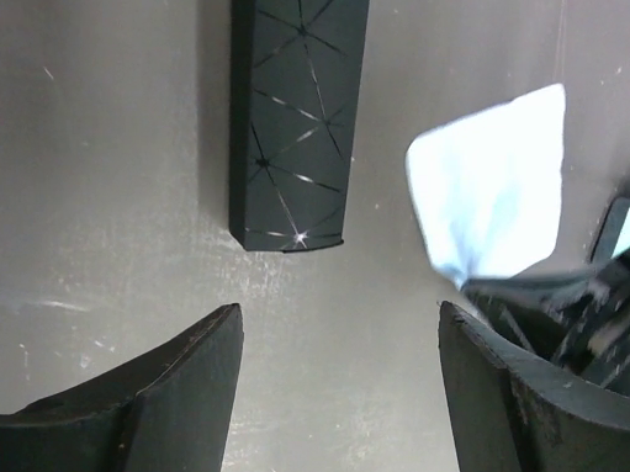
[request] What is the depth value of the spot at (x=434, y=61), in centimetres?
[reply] 27.0 cm.
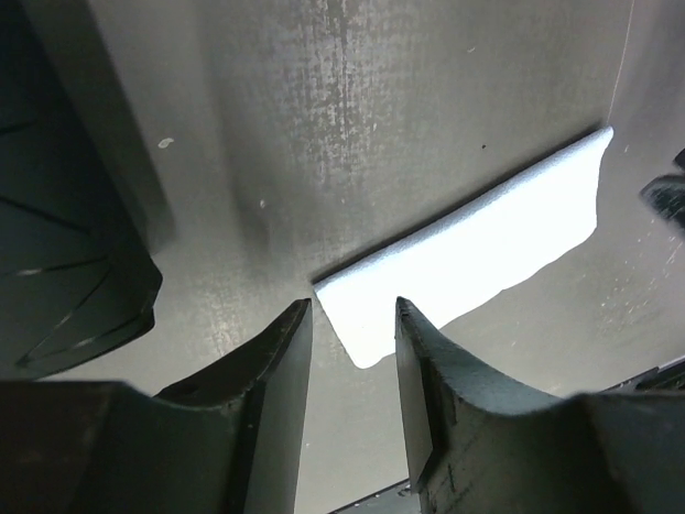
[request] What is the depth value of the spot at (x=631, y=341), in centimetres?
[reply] 33.9 cm.
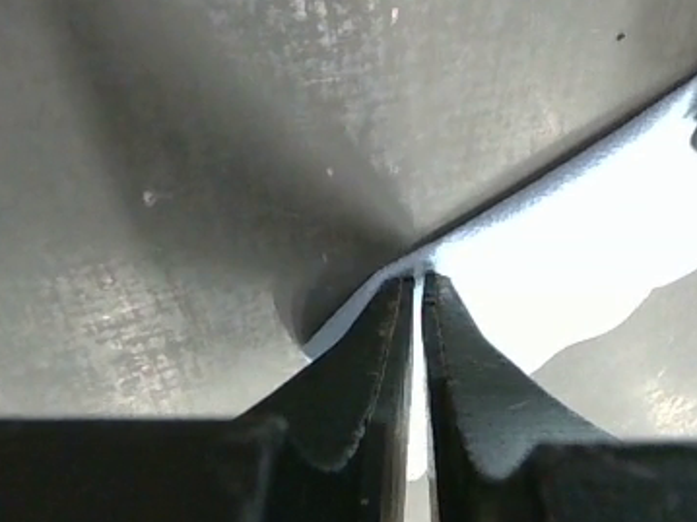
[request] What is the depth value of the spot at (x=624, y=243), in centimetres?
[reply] 17.7 cm.
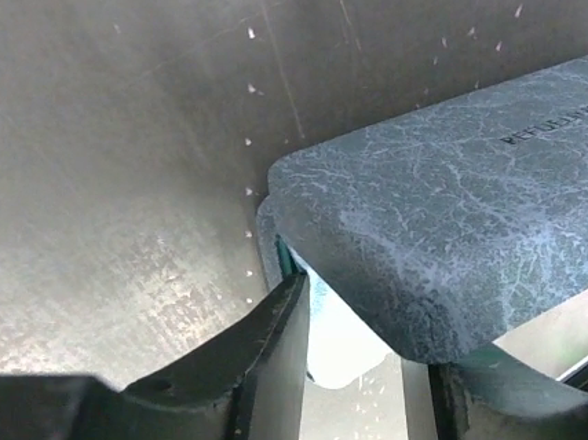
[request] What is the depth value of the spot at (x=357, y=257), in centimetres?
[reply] 9.9 cm.
